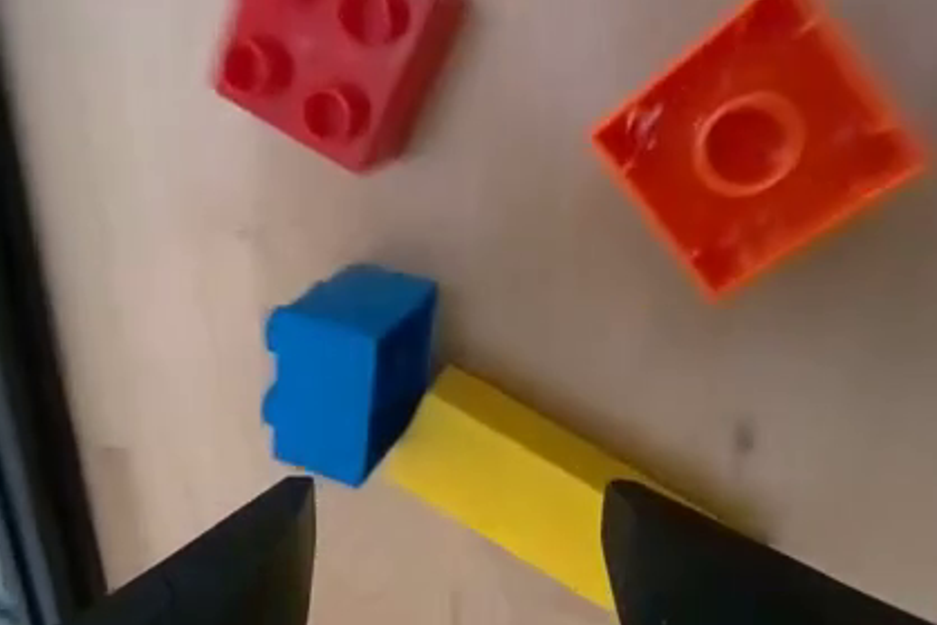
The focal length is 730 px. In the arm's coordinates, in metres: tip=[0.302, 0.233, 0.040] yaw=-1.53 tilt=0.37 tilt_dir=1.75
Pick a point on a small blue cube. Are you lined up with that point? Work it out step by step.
Small blue cube: at (346, 402)
Going straight down, the gripper lands at: (512, 436)
Gap right in the picture ≈ -0.026 m
Gap up in the picture ≈ 0.011 m
Picture right, in the arm's axes = (cos(yaw), sin(yaw)) = (cos(-1.53), sin(-1.53)) = (0.041, -0.999)
Picture up, in the arm's axes = (-sin(yaw), cos(yaw)) = (0.999, 0.041)
Move = gap right × picture right + gap up × picture up = -0.026 × (0.041, -0.999) + 0.011 × (0.999, 0.041) = (0.010, 0.026) m
Target = tip + move = (0.302, 0.233) + (0.010, 0.026) = (0.312, 0.259) m
Length of the move = √(0.010² + 0.026²) = 0.028 m
Lined up (within 0.02 m)? 0.028 ≥ 0.02, so no
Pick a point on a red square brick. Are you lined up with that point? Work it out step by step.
Red square brick: at (339, 63)
Going straight down, the gripper lands at: (512, 436)
Gap right in the picture ≈ -0.030 m
Gap up in the picture ≈ 0.064 m
Picture right, in the arm's axes = (cos(yaw), sin(yaw)) = (cos(-1.53), sin(-1.53)) = (0.041, -0.999)
Picture up, in the arm's axes = (-sin(yaw), cos(yaw)) = (0.999, 0.041)
Move = gap right × picture right + gap up × picture up = -0.030 × (0.041, -0.999) + 0.064 × (0.999, 0.041) = (0.063, 0.033) m
Target = tip + move = (0.302, 0.233) + (0.063, 0.033) = (0.365, 0.266) m
Length of the move = √(0.063² + 0.033²) = 0.071 m
Lined up (within 0.02 m)? 0.071 ≥ 0.02, so no
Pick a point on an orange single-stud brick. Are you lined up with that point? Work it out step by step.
Orange single-stud brick: at (761, 135)
Going straight down, the gripper lands at: (512, 436)
Gap right in the picture ≈ 0.032 m
Gap up in the picture ≈ 0.055 m
Picture right, in the arm's axes = (cos(yaw), sin(yaw)) = (cos(-1.53), sin(-1.53)) = (0.041, -0.999)
Picture up, in the arm's axes = (-sin(yaw), cos(yaw)) = (0.999, 0.041)
Move = gap right × picture right + gap up × picture up = 0.032 × (0.041, -0.999) + 0.055 × (0.999, 0.041) = (0.056, -0.030) m
Target = tip + move = (0.302, 0.233) + (0.056, -0.030) = (0.358, 0.203) m
Length of the move = √(0.056² + (-0.030)²) = 0.064 m
Lined up (within 0.02 m)? 0.064 ≥ 0.02, so no
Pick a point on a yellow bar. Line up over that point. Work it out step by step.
Yellow bar: at (530, 484)
Going straight down, the gripper lands at: (512, 436)
Gap right in the picture ≈ 0.004 m
Gap up in the picture ≈ -0.009 m
Picture right, in the arm's axes = (cos(yaw), sin(yaw)) = (cos(-1.53), sin(-1.53)) = (0.041, -0.999)
Picture up, in the arm's axes = (-sin(yaw), cos(yaw)) = (0.999, 0.041)
Move = gap right × picture right + gap up × picture up = 0.004 × (0.041, -0.999) + (-0.009) × (0.999, 0.041) = (-0.009, -0.004) m
Target = tip + move = (0.302, 0.233) + (-0.009, -0.004) = (0.293, 0.229) m
Length of the move = √((-0.009)² + (-0.004)²) = 0.010 m
Lined up to begin with (within 0.02 m)? 0.010 < 0.02, so yes
